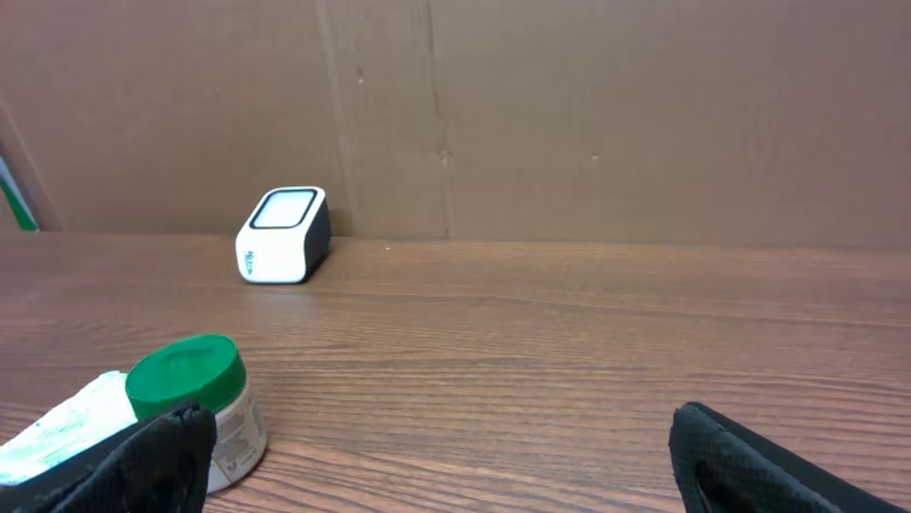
To push the white barcode scanner out of the shot without it ever being centred, should the camera turn right or left?
Answer: Right.
If I tell someone to run a cable straight from the camera to one object, which needs more cable, the white barcode scanner or the green-lidded jar?
Answer: The white barcode scanner.
